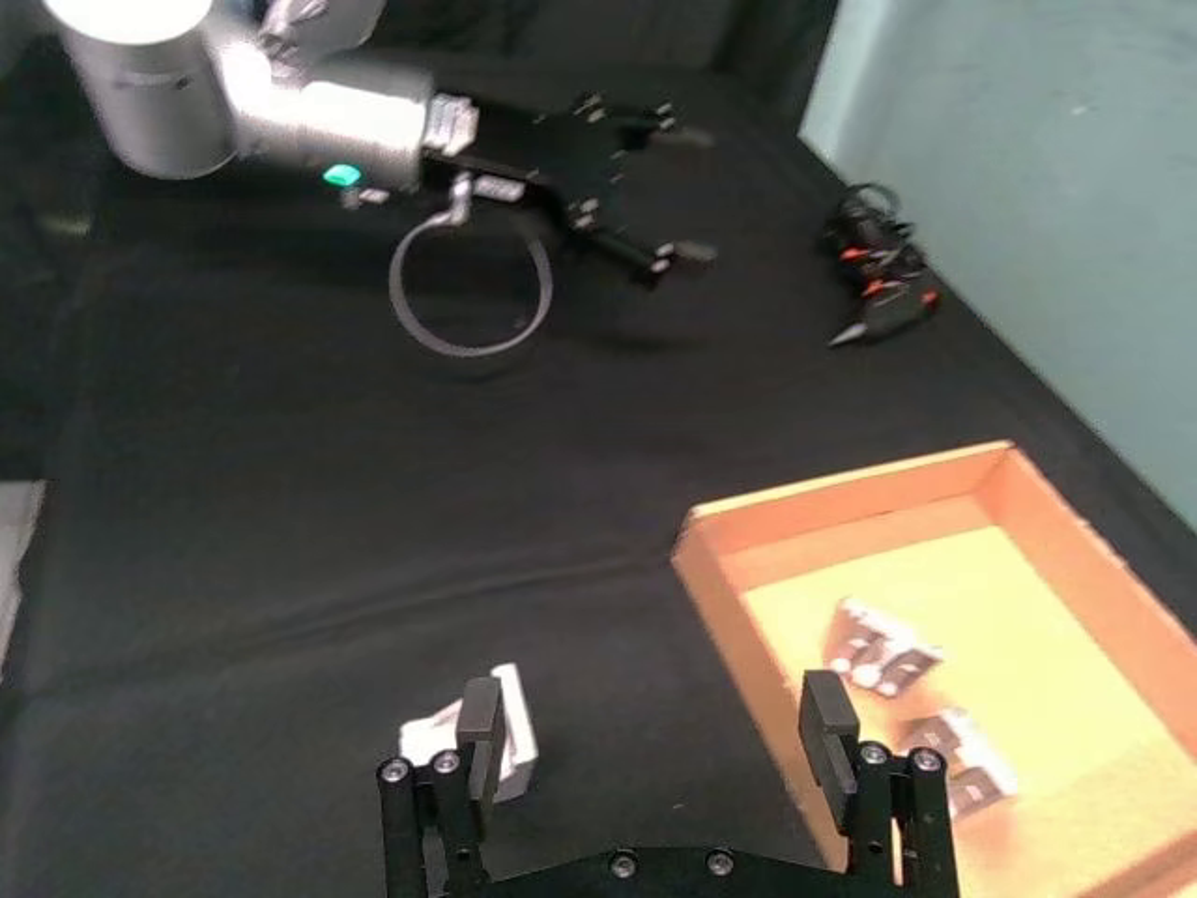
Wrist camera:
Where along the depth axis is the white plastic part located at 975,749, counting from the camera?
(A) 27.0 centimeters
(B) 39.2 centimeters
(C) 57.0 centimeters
(A)

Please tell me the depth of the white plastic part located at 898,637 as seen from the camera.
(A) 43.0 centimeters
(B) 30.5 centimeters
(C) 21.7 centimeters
(B)

